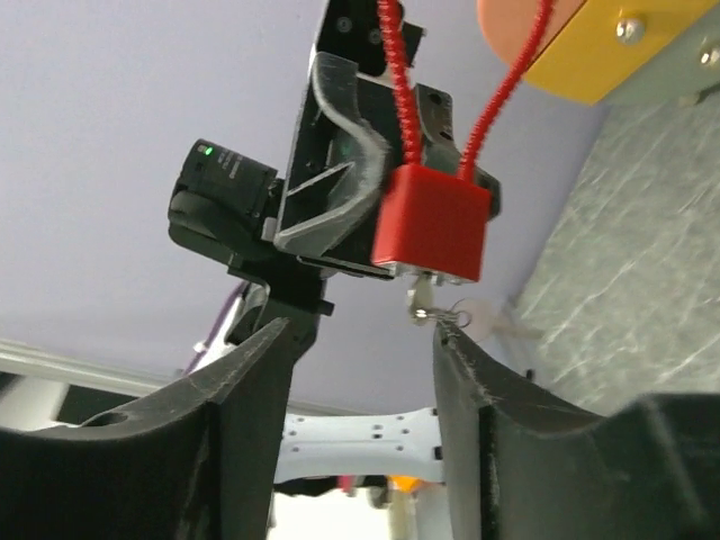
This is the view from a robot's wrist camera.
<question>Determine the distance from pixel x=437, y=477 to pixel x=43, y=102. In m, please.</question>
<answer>0.666 meters</answer>
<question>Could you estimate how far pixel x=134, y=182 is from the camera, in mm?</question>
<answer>693 millimeters</answer>
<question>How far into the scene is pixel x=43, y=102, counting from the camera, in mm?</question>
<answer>644 millimeters</answer>
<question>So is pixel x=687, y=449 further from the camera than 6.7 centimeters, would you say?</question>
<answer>No</answer>
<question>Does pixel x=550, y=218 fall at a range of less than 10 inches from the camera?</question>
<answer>No</answer>
